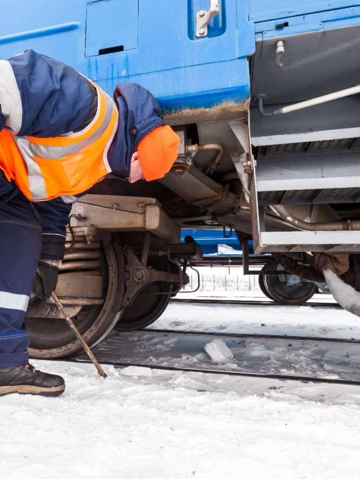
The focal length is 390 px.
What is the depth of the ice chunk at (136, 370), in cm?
231.2
